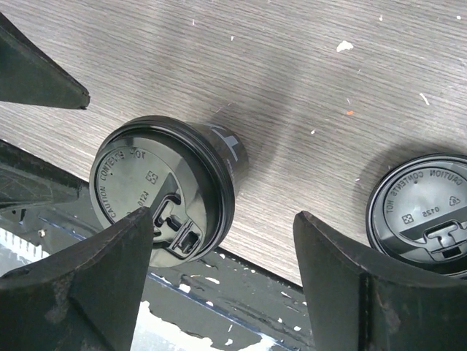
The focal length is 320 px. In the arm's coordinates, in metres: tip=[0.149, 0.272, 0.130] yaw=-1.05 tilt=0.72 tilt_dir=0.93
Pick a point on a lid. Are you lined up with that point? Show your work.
Lid: pixel (446, 216)
Where the gripper would land if lowered vertically: (273, 171)
Offset right in the image ≈ 0.123 m
Offset up in the image ≈ -0.021 m
Image right, in the arm's axes = (cos(yaw), sin(yaw)) = (cos(-1.05), sin(-1.05)) = (0.498, -0.867)
Image up, in the arm's axes = (-sin(yaw), cos(yaw)) = (0.867, 0.498)
Move = offset right × image right + offset up × image up = 0.123 × (0.498, -0.867) + (-0.021) × (0.867, 0.498) = (0.043, -0.117) m
New position = tip + move = (0.149, 0.272) + (0.043, -0.117) = (0.192, 0.155) m
Distance to move = √(0.043² + (-0.117)²) = 0.125 m
Lined up (within 0.02 m)? 0.125 ≥ 0.02, so no
